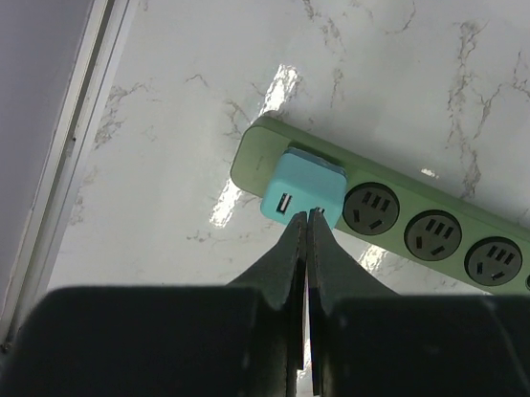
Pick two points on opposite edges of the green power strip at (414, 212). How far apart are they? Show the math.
Real size ~ 5.0 cm
Edge pixels: (398, 253), (426, 185)
Size in the image = sqrt((426 - 398)**2 + (253 - 185)**2) = 74 px
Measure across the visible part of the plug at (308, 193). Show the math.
Real size ~ 3.8 cm
Edge pixels: (272, 178), (341, 207)
Size in the image = sqrt((341 - 272)**2 + (207 - 178)**2) = 75 px
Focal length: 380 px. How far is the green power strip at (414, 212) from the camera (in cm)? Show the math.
Distance from the camera = focal length * real size / size in the image = 380 * 5.0 / 74 = 25.7 cm
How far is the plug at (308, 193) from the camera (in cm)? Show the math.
Distance from the camera = focal length * real size / size in the image = 380 * 3.8 / 75 = 19.3 cm
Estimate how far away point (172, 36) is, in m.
0.243
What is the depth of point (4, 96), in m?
0.249
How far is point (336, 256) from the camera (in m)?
0.097
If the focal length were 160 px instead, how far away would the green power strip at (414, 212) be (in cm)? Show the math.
Distance from the camera = focal length * real size / size in the image = 160 * 5.0 / 74 = 10.8 cm
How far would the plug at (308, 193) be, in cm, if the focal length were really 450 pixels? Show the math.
Distance from the camera = focal length * real size / size in the image = 450 * 3.8 / 75 = 22.8 cm
